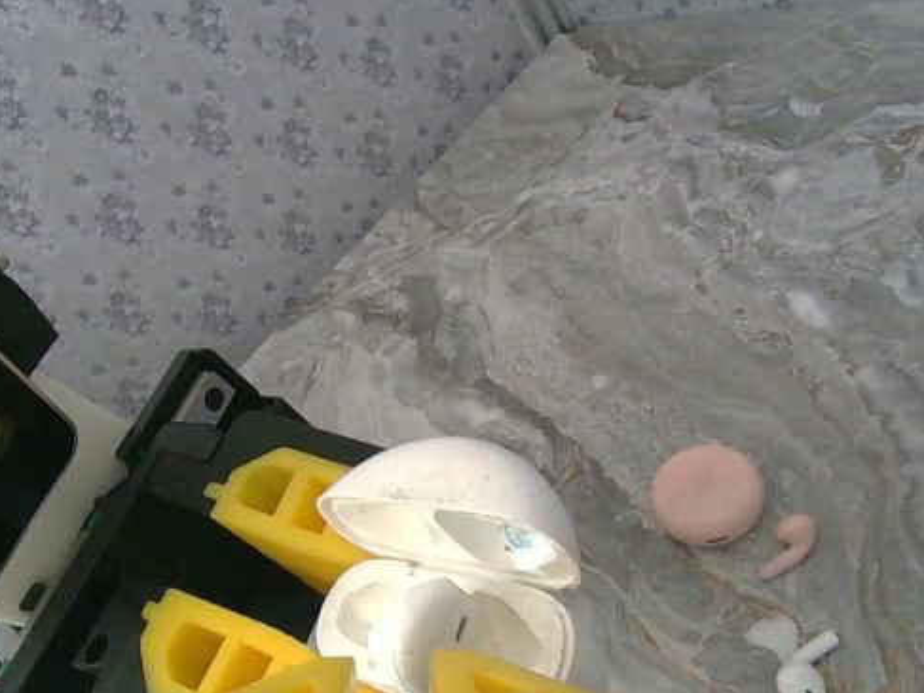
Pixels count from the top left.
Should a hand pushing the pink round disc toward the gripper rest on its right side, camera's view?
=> yes
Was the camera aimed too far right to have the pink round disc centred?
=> no
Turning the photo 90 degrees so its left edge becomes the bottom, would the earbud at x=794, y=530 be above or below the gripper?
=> above
